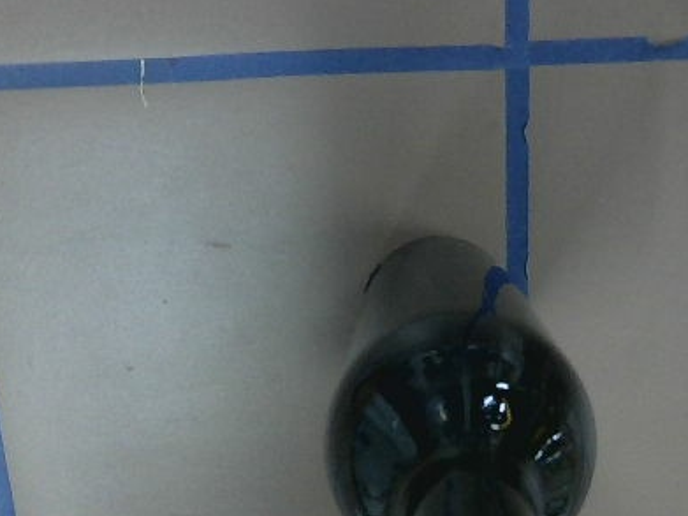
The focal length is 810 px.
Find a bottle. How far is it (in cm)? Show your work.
Position in the image: (460, 420)
Endpoints: (331, 481), (580, 500)
Span in the image = sqrt((580 - 331)^2 + (500 - 481)^2) = 250 px
Real span ≈ 6.4 cm
Distance from the camera = focal length * real span / span in the image = 810 * 6.4 / 250 = 20.7 cm
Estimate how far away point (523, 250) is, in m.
0.356
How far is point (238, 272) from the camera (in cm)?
35.4
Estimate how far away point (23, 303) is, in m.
0.354
